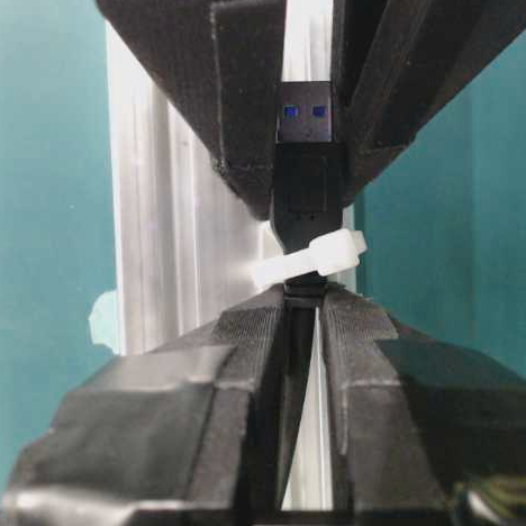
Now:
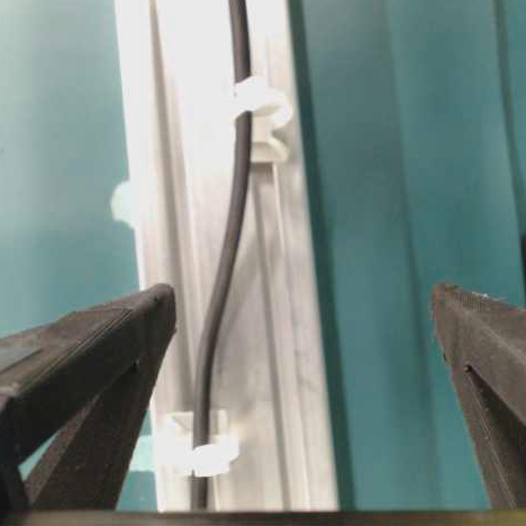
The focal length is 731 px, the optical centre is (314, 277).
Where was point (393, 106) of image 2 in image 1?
[469, 199]
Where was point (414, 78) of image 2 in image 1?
[498, 162]
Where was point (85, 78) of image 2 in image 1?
[60, 145]
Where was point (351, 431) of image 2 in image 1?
out of view
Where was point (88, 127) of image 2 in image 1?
[61, 215]
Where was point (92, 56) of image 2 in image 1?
[70, 115]
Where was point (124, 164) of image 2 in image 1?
[109, 268]
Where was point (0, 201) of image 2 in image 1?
out of view
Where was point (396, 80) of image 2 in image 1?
[475, 164]
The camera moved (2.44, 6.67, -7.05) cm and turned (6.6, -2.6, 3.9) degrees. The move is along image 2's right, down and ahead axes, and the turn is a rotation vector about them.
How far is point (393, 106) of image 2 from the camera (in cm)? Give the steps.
Same point in image 1: (469, 199)
Lens distortion: small
With the camera's turn undone = (469, 199) rotated by (-6.6, 2.6, -3.9) degrees = (500, 272)
Shift in y = 272 - 106 = 166 px
Pixels from centre = 272 - 277 = -5 px
Depth = (focal length × move down - pixels from centre × move ahead) / shift = (731 × 6.67 - (-5) × (-7.05)) / 166 = (4875.77 - 35.25) / 166 = 4840.52 / 166 = 29.2 cm
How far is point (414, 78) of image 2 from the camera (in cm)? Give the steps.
Same point in image 1: (498, 162)
Lens distortion: small
With the camera's turn undone = (498, 162) rotated by (-6.6, 2.6, -3.9) degrees = (526, 233)
Shift in y = 233 - 78 = 155 px
Pixels from centre = 233 - 277 = -44 px
Depth = (focal length × move down - pixels from centre × move ahead) / shift = (731 × 6.67 - (-44) × (-7.05)) / 155 = (4875.77 - 310.2) / 155 = 4565.57 / 155 = 29.5 cm
